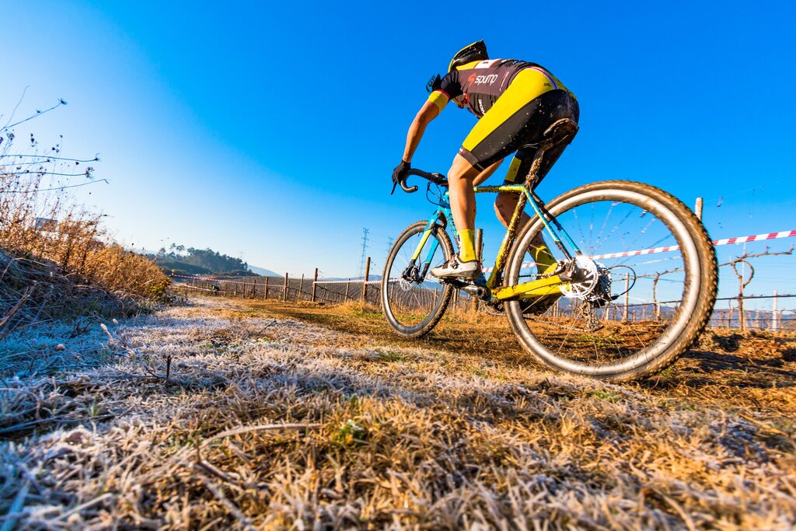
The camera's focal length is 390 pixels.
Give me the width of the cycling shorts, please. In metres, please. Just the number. 0.32
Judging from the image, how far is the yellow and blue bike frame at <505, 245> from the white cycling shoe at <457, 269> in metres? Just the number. 0.24
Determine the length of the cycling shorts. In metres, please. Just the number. 0.45
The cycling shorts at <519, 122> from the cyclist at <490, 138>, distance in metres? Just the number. 0.13
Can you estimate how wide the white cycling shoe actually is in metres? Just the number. 0.11
